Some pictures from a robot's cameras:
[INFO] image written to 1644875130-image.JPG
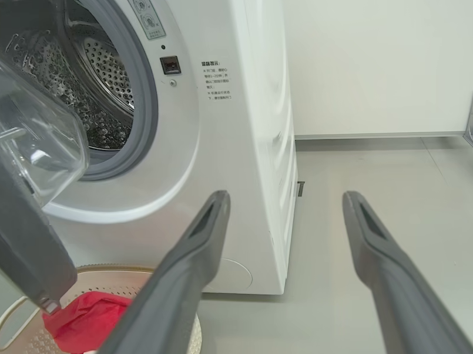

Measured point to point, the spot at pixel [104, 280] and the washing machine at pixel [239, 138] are 37 centimeters apart.
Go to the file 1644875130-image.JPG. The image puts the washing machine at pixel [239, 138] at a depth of 37 centimeters.
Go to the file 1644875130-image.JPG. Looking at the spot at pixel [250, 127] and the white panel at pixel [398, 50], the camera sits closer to the spot at pixel [250, 127].
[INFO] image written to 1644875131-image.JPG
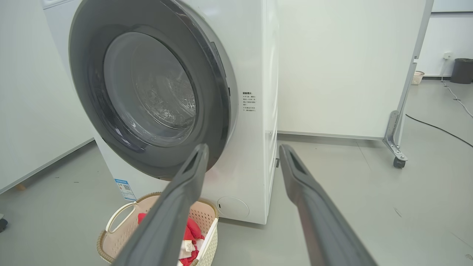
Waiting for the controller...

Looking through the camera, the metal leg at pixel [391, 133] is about 88 centimeters away.
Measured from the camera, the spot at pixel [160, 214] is 6 centimeters away.
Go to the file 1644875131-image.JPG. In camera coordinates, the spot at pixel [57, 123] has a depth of 99 centimeters.
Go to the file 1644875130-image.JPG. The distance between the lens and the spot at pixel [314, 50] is 81 centimeters.
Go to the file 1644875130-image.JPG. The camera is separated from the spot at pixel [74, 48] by 76 centimeters.
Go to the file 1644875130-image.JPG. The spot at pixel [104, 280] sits 53 centimeters from the camera.
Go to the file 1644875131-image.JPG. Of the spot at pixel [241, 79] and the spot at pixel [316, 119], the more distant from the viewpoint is the spot at pixel [316, 119].
